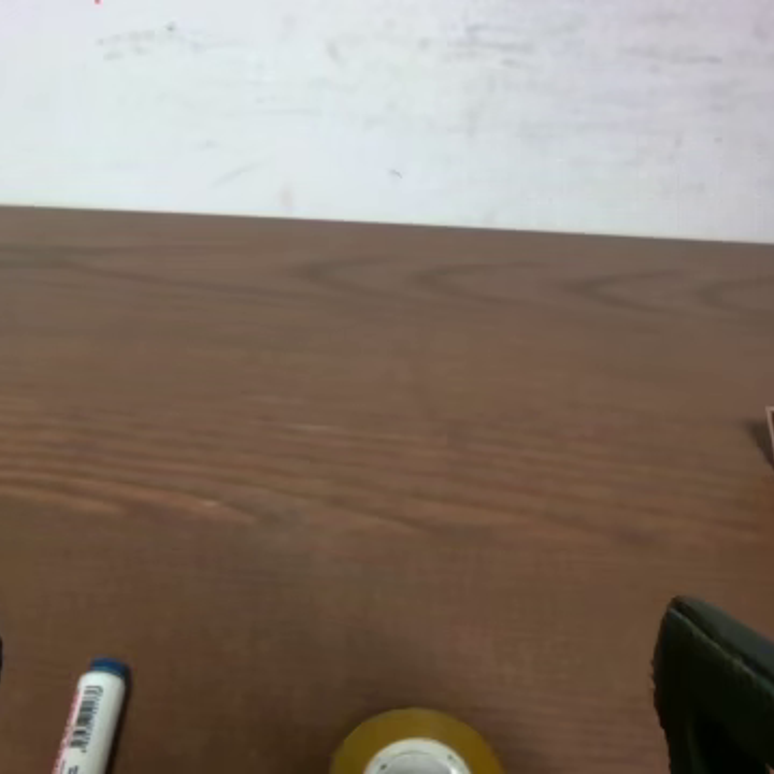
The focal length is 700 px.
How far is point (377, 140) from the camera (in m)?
0.520
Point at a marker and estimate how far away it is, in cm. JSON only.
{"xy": [97, 708], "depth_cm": 22.5}
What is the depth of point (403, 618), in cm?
27.3
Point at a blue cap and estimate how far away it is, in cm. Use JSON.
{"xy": [102, 665], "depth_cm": 23.9}
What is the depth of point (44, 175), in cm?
57.1
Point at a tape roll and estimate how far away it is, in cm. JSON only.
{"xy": [418, 740], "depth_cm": 21.4}
